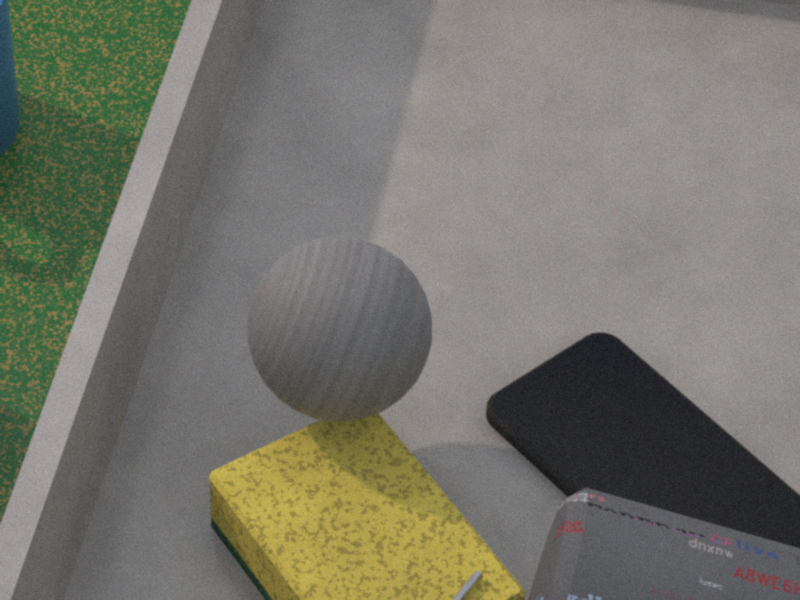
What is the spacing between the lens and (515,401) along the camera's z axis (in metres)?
1.08

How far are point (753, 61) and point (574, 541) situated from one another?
1.285 feet

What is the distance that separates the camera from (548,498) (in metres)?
1.05

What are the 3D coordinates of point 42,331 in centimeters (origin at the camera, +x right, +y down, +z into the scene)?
(-15.3, 1.3, 110.9)

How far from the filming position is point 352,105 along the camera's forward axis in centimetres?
120.5

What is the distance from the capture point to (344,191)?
45.96 inches

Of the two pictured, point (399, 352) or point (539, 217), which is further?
point (539, 217)

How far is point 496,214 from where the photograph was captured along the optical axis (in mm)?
1161

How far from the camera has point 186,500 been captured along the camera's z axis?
3.432 ft

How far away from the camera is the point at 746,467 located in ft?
3.47

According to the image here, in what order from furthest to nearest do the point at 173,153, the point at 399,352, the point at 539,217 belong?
the point at 539,217 > the point at 173,153 > the point at 399,352

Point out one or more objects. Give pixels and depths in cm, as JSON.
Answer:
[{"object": "ball", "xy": [339, 329], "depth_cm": 98.4}]

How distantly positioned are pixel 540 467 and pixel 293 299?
137 mm

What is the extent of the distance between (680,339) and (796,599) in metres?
0.22

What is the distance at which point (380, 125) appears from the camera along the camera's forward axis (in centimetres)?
119.7

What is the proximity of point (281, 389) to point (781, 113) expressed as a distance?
0.33 m

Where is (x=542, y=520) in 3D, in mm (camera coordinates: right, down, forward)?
(57, 89, 1045)

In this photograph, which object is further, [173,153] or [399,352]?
[173,153]
